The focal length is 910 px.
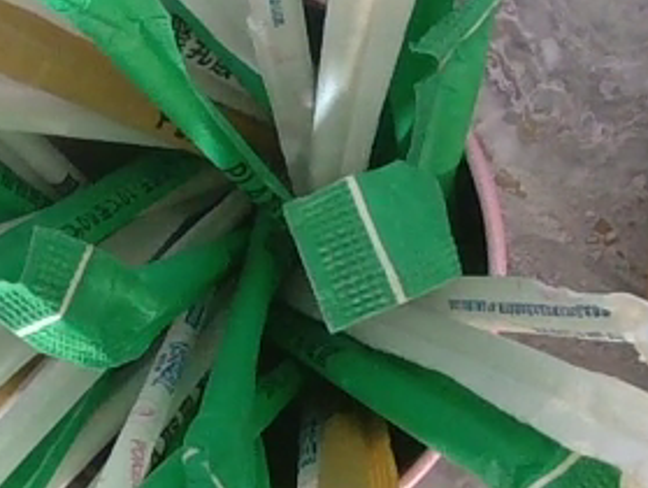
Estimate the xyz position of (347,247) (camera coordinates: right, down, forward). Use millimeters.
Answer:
(2, 0, 94)

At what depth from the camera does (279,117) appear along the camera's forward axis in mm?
133

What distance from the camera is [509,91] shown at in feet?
0.986

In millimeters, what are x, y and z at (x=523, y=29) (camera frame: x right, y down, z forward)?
(67, -72, 300)

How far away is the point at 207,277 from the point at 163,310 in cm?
1.9

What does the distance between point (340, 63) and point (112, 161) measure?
75 millimetres

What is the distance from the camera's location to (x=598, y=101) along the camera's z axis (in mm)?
295

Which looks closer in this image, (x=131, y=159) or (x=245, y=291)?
(x=245, y=291)

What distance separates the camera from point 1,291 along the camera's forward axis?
94 millimetres

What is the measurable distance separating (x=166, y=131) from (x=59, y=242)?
0.071 meters

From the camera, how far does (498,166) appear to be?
301mm

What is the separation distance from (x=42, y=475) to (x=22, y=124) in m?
0.057

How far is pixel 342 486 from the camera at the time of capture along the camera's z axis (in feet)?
0.372

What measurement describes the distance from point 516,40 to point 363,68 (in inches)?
7.89

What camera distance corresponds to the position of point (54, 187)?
177mm

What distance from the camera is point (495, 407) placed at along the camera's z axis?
10.9cm

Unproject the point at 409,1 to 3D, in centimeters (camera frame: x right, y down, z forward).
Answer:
(1.0, -2.9, 10.8)

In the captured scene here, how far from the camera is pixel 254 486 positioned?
0.362 feet

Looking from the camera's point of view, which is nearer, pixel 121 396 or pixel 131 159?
pixel 121 396

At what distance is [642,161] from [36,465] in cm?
22.2
